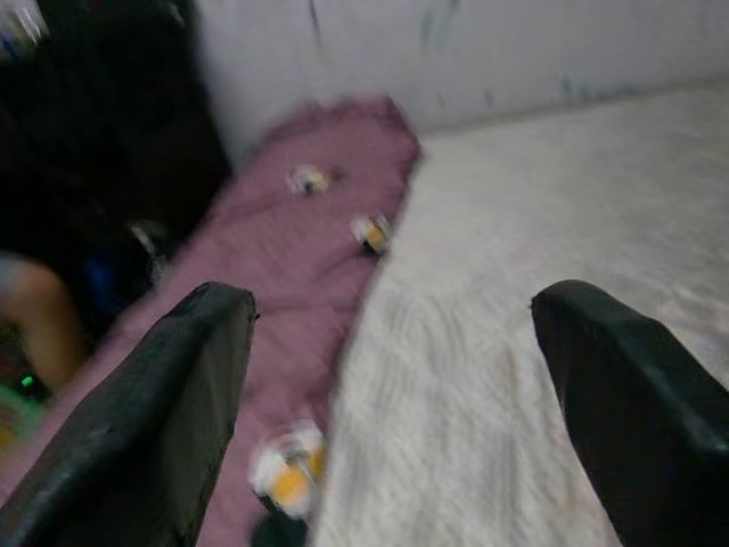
depth of the mattress at [546, 228]
Tell me briefly. I'd estimate 74.0 centimetres.
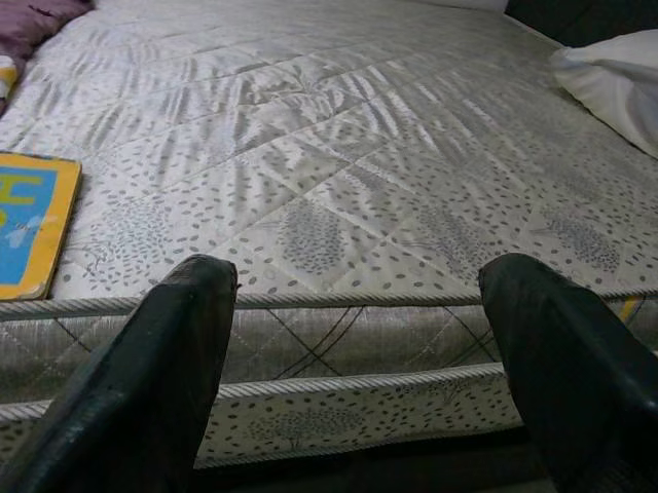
depth of point [410, 45]
Tell me briefly. I'd estimate 95.6 centimetres.
